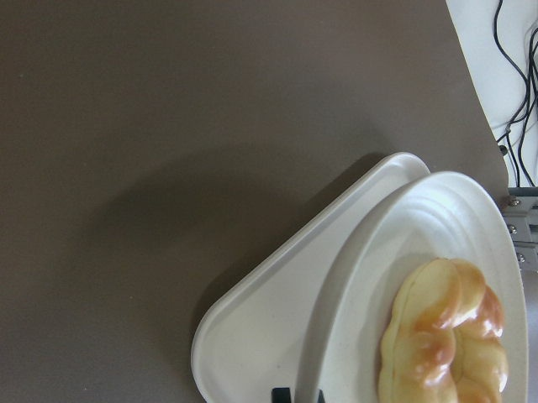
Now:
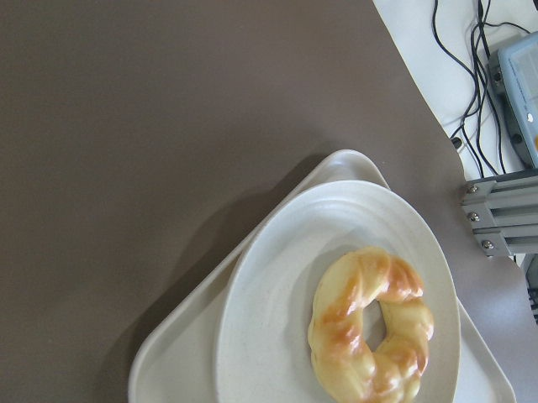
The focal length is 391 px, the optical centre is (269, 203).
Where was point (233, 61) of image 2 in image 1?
[309, 55]
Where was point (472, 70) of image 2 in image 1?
[525, 75]
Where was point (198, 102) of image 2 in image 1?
[274, 93]
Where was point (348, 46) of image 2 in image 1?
[418, 47]
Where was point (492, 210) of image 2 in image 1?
[530, 225]
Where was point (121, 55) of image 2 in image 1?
[210, 41]
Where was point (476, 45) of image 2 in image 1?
[534, 49]
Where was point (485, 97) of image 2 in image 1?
[534, 105]
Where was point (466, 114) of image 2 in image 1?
[513, 120]
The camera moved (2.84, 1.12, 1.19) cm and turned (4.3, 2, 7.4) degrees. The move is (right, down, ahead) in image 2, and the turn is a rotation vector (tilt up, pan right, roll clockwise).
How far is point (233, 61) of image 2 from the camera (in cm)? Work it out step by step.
Match in image 1: (309, 55)
Lens distortion: small
Corrected for the turn = (309, 55) rotated by (-4.3, -2, -7.4) degrees = (277, 85)
Parallax in x = 277 - 233 = 44 px
Pixels from centre = 277 - 269 = 8 px
Depth = (focal length · move right - pixels from centre · move ahead) / parallax = (391 · 2.84 - 8 · 1.19) / 44 = (1110.44 - 9.52) / 44 = 1100.92 / 44 = 25.0 cm
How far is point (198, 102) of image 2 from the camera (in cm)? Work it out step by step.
Match in image 1: (274, 93)
Lens distortion: small
Corrected for the turn = (274, 93) rotated by (-4.3, -2, -7.4) degrees = (248, 125)
Parallax in x = 248 - 198 = 50 px
Pixels from centre = 248 - 269 = -21 px
Depth = (focal length · move right - pixels from centre · move ahead) / parallax = (391 · 2.84 - (-21) · 1.19) / 50 = (1110.44 - (-24.99)) / 50 = 1135.43 / 50 = 22.7 cm
